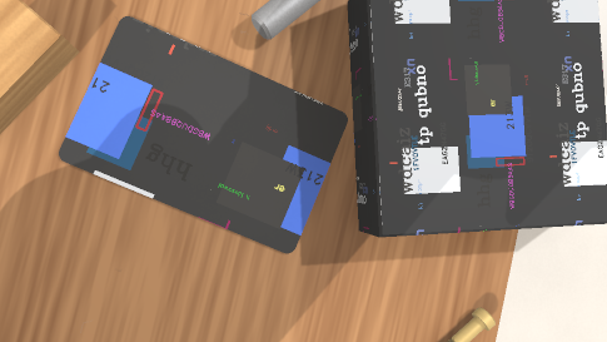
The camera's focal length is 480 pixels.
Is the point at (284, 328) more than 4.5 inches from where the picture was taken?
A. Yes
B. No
A
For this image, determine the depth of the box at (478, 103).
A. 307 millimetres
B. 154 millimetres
B
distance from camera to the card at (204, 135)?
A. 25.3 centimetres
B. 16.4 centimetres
B
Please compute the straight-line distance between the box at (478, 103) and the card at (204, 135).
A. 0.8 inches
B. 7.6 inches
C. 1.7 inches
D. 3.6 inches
D
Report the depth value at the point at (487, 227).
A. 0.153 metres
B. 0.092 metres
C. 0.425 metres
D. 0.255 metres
A
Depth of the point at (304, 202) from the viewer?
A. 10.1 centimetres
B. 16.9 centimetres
B
